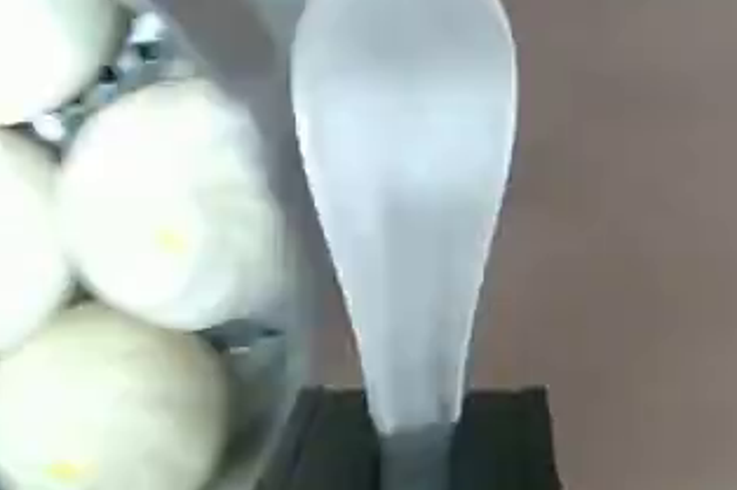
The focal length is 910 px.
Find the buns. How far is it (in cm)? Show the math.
Pixel: (172, 207)
Opposite edges: (135, 91), (201, 329)
Apparent span = sqrt((201 - 135)^2 + (329 - 91)^2) = 247 px
Physical span ≈ 7.4 cm
Distance = focal length * physical span / apparent span = 910 * 7.4 / 247 = 27.3 cm
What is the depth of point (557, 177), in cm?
45.3
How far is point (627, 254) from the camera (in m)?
0.47
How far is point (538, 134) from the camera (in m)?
0.45
